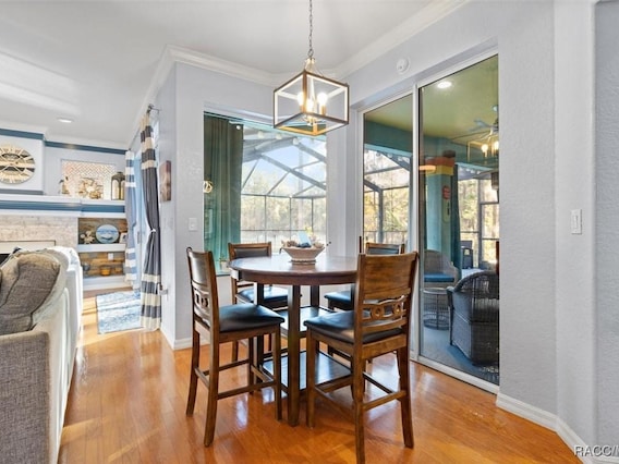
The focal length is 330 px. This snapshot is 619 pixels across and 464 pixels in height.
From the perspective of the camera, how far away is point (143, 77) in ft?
12.1

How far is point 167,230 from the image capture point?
3.39 metres

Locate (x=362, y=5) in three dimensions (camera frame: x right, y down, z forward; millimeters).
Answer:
(398, -1702, 2461)

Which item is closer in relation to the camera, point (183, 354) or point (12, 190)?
point (183, 354)

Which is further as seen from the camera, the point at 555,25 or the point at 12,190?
the point at 12,190

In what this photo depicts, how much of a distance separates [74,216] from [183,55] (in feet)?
13.5

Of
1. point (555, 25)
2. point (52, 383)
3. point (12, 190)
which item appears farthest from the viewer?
point (12, 190)

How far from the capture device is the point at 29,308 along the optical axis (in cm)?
126

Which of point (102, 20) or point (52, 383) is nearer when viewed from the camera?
point (52, 383)

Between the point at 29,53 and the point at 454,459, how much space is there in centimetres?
468

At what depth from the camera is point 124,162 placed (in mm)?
6525

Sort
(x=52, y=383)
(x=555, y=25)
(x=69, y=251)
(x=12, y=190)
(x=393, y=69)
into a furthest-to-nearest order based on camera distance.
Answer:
(x=12, y=190), (x=69, y=251), (x=393, y=69), (x=555, y=25), (x=52, y=383)

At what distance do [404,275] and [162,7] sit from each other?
2622 mm

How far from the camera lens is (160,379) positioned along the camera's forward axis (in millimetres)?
2411

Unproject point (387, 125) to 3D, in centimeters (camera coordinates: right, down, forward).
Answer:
(77, -104, 322)

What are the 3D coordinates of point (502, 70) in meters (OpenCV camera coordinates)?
(1.21, -1.01, 2.06)

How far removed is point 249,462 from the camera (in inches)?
60.2

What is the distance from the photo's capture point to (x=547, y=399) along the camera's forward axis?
1.83 m

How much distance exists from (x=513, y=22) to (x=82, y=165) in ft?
22.7

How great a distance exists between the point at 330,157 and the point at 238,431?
2741 millimetres

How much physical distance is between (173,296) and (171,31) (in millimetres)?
2381

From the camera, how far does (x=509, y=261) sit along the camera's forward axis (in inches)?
79.9

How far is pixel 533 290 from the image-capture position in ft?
6.24
